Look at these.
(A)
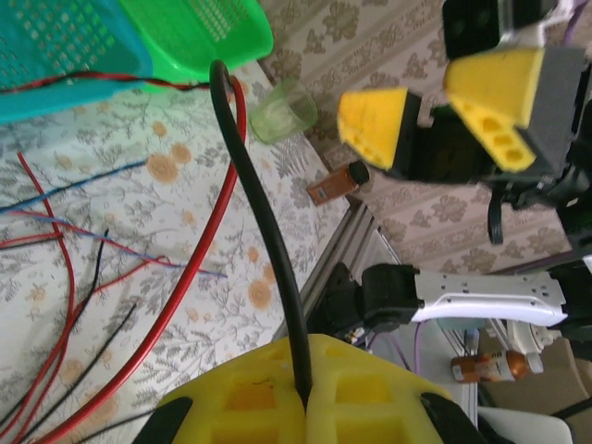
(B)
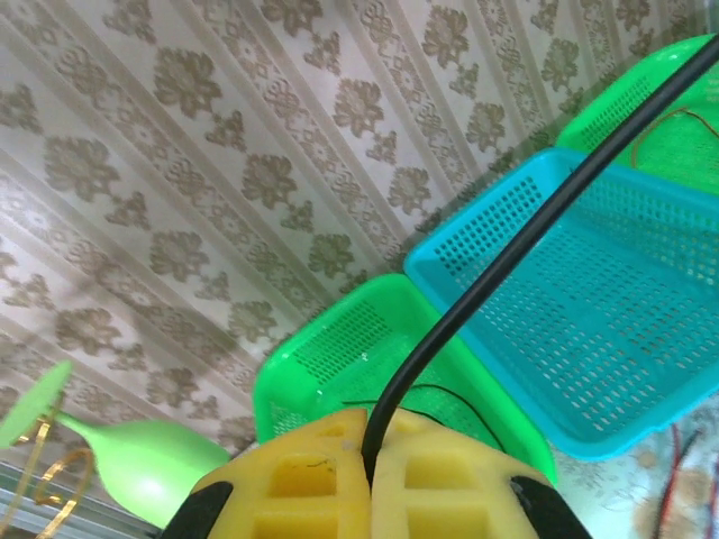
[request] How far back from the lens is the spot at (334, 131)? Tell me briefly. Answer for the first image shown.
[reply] About 75.7 cm.
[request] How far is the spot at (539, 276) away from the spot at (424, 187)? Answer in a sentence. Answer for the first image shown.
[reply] I get 30.6 cm.
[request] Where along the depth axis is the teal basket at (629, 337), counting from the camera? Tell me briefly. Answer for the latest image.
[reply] About 46.3 cm.
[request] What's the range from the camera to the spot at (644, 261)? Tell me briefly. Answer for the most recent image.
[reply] Maybe 50.7 cm.
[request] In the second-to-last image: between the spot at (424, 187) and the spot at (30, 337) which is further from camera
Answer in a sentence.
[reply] The spot at (424, 187) is deeper.
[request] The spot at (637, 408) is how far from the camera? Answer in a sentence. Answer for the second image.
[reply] The camera is 41.4 cm from the spot at (637, 408).
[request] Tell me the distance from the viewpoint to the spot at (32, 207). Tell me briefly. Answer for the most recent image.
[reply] Maybe 44.6 cm.
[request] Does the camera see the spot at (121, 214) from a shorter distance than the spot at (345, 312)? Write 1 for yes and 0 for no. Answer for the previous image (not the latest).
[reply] 1
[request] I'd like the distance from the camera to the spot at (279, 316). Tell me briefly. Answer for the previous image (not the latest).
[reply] Roughly 49.7 cm.
